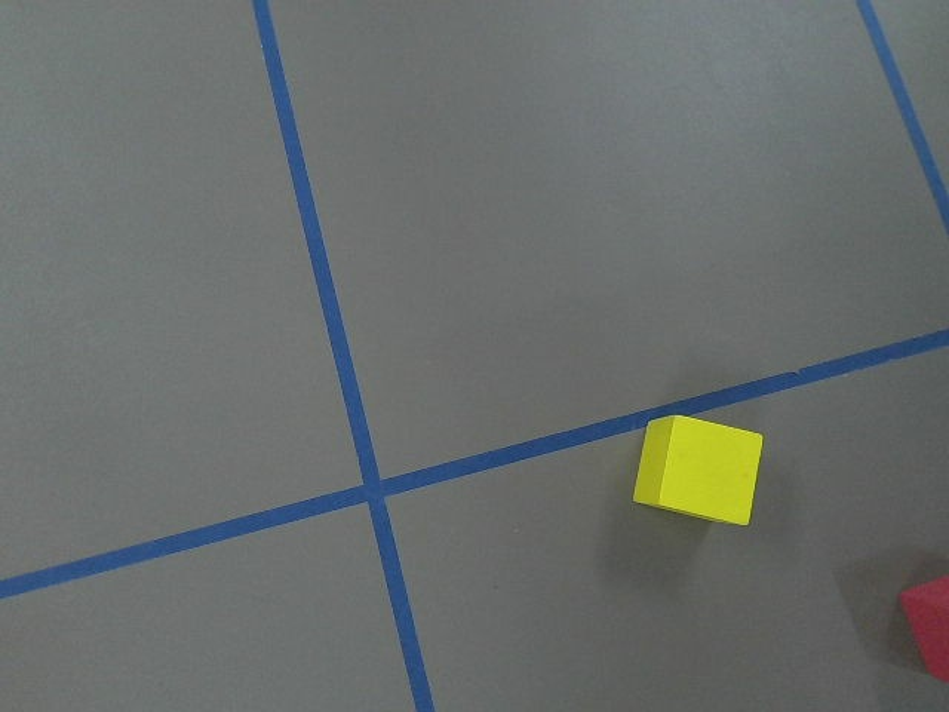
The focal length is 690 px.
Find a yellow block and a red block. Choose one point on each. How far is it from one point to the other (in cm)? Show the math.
Yellow block: pixel (699, 470), depth ≈ 36.4 cm
Red block: pixel (927, 622), depth ≈ 38.9 cm
Difference in the image plane ≈ 16.6 cm
Depth difference = 38.9 − 36.4 = 2.5 cm
Distance = √(difference in the image plane² + depth difference²) = √(16.6² + 2.5²) = 16.8 cm
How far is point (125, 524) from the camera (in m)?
0.396
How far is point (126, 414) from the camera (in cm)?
40.5
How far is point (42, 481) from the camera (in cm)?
39.8
